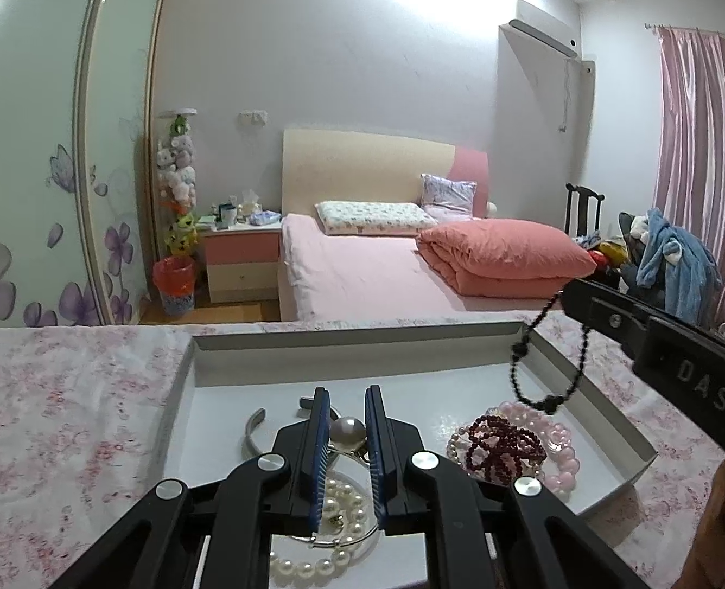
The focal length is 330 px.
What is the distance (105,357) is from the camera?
0.254m

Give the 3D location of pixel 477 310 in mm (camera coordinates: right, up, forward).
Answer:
(407, -53, 1141)

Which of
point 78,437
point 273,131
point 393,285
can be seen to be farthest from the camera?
point 273,131

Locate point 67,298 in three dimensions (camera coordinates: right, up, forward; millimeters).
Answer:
(-1140, 7, 925)

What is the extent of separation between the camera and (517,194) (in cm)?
248.6

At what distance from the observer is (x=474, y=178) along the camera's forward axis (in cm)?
225.4

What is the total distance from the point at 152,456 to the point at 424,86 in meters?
2.463

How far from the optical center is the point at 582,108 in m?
2.296

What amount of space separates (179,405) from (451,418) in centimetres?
20.0

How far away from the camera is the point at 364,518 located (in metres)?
0.154

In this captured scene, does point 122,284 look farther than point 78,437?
Yes

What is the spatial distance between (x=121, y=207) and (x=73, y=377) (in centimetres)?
161.9

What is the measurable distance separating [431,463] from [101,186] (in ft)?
5.577

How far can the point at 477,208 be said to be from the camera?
2.325m

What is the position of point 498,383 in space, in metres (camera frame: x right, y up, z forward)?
(0.125, -0.080, 0.282)

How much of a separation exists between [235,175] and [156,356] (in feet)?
6.372

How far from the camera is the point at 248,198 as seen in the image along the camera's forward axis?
6.176 feet

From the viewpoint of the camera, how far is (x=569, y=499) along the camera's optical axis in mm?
163

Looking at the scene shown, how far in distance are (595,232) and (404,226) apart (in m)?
1.619

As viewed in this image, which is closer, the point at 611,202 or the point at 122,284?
the point at 122,284

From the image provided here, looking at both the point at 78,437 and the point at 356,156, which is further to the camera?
the point at 356,156

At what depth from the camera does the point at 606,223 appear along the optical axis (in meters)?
2.284

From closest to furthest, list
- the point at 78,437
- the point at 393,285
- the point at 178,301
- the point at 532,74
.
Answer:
the point at 78,437, the point at 393,285, the point at 178,301, the point at 532,74
